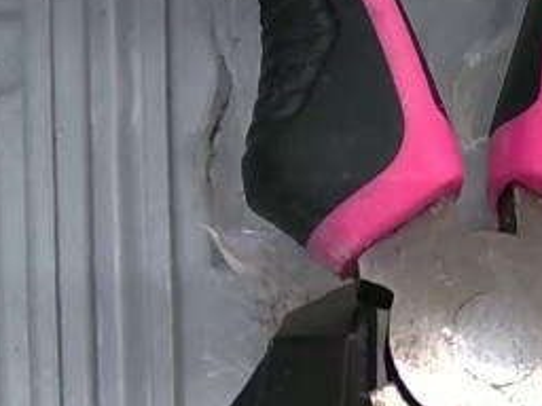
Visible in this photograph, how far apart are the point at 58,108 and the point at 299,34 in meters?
0.041

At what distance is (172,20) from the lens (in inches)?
4.71

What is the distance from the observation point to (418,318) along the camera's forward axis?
0.079m

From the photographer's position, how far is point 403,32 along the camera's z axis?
0.286 ft

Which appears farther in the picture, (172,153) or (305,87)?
(172,153)

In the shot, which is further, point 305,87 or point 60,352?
point 60,352

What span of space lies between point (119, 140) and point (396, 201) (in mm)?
47

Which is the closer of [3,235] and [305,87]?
[305,87]

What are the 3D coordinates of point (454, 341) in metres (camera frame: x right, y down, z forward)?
(0.017, 0.013, 0.078)

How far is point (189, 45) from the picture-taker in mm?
120

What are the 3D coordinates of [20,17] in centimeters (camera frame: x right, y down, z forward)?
(-3.3, -2.5, 11.8)

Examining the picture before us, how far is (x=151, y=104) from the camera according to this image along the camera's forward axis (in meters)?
0.118

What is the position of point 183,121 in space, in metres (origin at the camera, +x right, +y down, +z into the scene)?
(-0.012, -0.011, 0.121)

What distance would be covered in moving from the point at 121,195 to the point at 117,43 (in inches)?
0.81

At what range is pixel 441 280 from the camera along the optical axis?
0.081 metres

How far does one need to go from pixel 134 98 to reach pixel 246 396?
0.186 feet

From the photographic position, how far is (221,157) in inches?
4.77

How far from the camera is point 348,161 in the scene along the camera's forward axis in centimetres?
8.4

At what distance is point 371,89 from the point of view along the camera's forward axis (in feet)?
0.280

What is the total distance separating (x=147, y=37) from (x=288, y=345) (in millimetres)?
58

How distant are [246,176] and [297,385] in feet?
0.087
